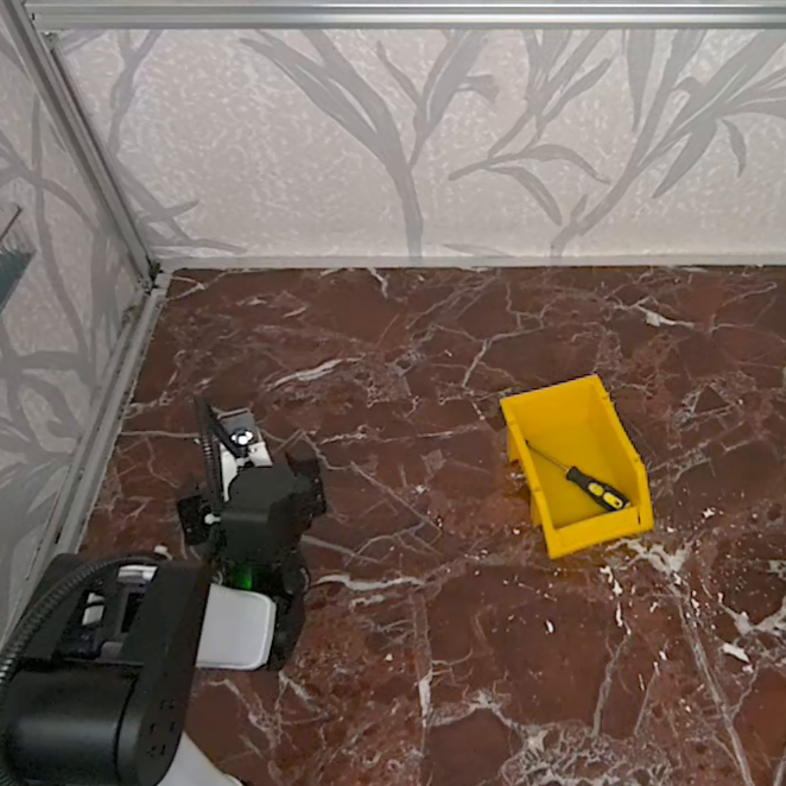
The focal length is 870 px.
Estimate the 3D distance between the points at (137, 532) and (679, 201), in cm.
80.1
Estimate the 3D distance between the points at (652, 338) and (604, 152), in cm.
25.2
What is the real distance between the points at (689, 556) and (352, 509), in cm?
38.1
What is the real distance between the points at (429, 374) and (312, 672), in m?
0.388
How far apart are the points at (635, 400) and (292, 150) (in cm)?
54.6
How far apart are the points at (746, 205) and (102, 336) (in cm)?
90.0
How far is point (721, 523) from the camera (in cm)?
98.6
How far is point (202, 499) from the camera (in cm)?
83.7
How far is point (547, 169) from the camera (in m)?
1.159
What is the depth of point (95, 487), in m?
1.026
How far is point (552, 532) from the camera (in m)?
0.919
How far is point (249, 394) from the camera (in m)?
1.106
